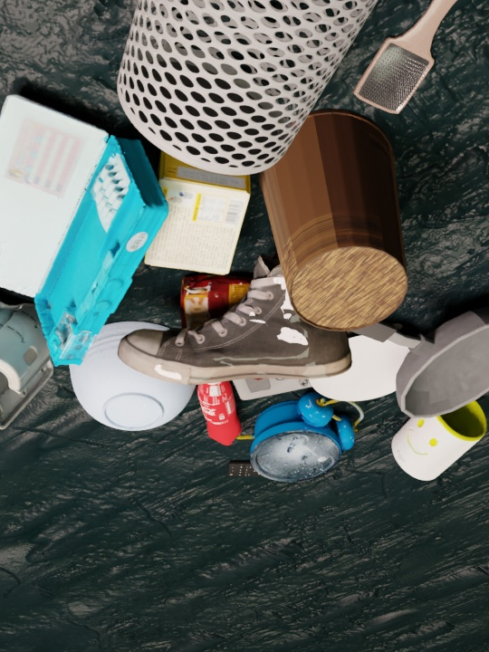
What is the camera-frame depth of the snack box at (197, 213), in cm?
78.2
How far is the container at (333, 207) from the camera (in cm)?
74.6
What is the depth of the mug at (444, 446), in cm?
108.8
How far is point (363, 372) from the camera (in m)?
0.984
